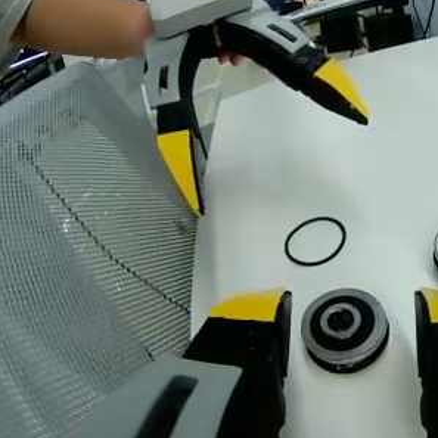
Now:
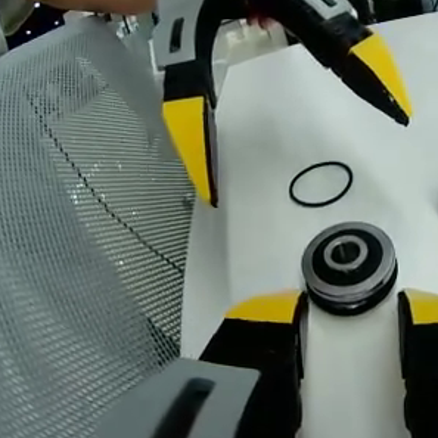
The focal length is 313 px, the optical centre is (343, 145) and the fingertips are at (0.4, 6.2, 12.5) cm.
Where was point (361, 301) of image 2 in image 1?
[357, 362]
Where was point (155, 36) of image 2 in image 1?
[146, 80]
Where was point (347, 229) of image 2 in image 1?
[339, 295]
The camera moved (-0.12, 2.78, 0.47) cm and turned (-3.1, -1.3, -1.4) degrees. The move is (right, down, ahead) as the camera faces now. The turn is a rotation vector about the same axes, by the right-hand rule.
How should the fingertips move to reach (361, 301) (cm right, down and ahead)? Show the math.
Same point in image 1: (357, 362)
Lens distortion: too large to triangulate
Depth ~ 11.6 cm
Right of the camera ~ 0.7 cm
Down from the camera ~ 6.4 cm
Offset = (right, down, depth) - fingertips = (0.7, 6.4, 11.6) - (0.4, 6.2, 12.5) = (0.3, 0.2, -0.9) cm
If I closed now, would that point be between the fingertips? yes
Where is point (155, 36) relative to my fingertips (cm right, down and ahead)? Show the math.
Same point in image 1: (146, 80)
Lens distortion: too large to triangulate
Depth ~ 13.8 cm
Right of the camera ~ -10.0 cm
Down from the camera ~ -5.9 cm
Offset = (right, down, depth) - fingertips = (-10.0, -5.9, 13.8) - (0.4, 6.2, 12.5) = (-10.4, -12.1, 1.3) cm
If I closed now, would that point be between the fingertips? no
